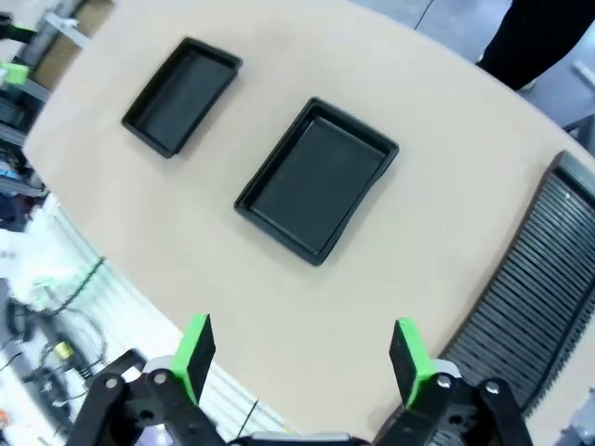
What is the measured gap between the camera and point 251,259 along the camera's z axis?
1.480 ft

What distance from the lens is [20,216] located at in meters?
1.679

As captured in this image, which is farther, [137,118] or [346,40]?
[137,118]

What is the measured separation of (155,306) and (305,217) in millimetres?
268

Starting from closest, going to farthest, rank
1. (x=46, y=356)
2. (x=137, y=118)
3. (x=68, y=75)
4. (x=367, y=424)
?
(x=367, y=424) < (x=137, y=118) < (x=68, y=75) < (x=46, y=356)

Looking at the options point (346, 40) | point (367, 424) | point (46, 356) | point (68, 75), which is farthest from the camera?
point (46, 356)

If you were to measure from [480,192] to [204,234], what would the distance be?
0.391 m

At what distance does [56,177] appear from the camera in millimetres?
545

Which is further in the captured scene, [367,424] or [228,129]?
[228,129]

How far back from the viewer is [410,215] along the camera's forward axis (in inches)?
16.43

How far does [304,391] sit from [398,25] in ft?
1.879

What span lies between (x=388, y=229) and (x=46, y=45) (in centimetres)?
217.2

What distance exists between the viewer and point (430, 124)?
42.3 centimetres

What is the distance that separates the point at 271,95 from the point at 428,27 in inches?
53.84

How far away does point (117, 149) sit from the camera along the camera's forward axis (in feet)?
1.693

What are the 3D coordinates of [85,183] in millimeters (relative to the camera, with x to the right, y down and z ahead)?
(-392, -89, 524)

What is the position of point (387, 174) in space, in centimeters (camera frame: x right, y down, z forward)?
(11.9, -7.6, 42.8)

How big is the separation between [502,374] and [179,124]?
603 mm

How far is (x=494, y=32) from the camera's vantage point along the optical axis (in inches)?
50.11

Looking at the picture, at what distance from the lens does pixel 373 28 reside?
45.4cm

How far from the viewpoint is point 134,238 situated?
49.1cm

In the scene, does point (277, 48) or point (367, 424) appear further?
point (277, 48)

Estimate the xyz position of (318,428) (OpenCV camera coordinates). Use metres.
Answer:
(0.029, 0.278, 0.410)
